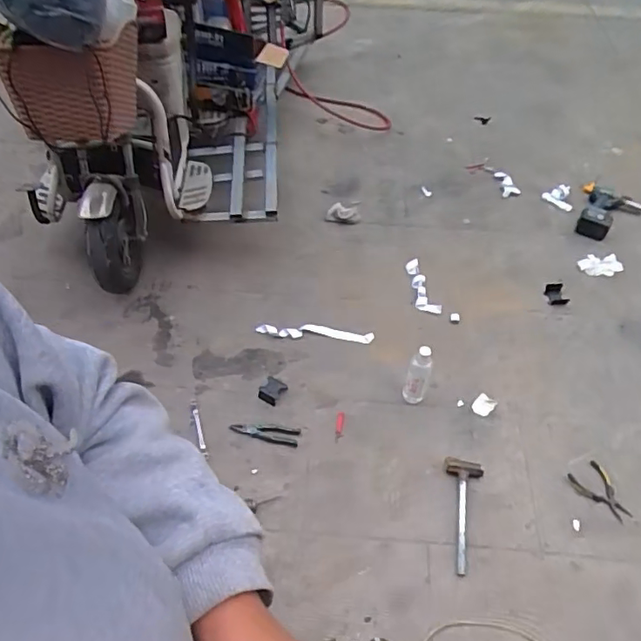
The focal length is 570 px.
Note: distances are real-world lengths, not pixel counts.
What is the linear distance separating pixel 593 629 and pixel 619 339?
855 mm

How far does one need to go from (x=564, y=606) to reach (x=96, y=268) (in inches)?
57.88

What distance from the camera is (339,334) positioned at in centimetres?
169.6

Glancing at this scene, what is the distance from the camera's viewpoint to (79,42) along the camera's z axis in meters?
1.191

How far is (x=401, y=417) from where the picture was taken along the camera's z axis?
1.547 m

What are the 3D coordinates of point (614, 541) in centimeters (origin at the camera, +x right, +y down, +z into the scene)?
(70.9, 53.3, 136.4)

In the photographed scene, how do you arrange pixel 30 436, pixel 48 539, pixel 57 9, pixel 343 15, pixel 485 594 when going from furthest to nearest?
pixel 343 15, pixel 485 594, pixel 57 9, pixel 30 436, pixel 48 539

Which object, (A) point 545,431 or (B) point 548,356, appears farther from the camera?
(B) point 548,356

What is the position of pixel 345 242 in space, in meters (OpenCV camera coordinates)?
(0.084, -0.265, 1.919)

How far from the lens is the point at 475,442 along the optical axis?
148.6cm

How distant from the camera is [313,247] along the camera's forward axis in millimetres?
1963

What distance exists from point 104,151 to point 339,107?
103.2 centimetres

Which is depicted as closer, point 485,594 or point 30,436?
point 30,436

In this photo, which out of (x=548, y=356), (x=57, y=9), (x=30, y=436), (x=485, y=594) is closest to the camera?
(x=30, y=436)

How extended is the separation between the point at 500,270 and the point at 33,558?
5.832ft

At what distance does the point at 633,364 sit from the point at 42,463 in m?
1.791

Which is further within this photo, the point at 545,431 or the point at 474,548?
the point at 545,431

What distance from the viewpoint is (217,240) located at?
1789mm

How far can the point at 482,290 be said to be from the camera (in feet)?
5.894

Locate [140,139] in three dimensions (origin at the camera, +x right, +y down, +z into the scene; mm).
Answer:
(-518, -520, 1628)

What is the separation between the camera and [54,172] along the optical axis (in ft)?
5.686

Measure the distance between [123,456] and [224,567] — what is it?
0.095 m

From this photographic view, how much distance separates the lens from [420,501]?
1418 mm
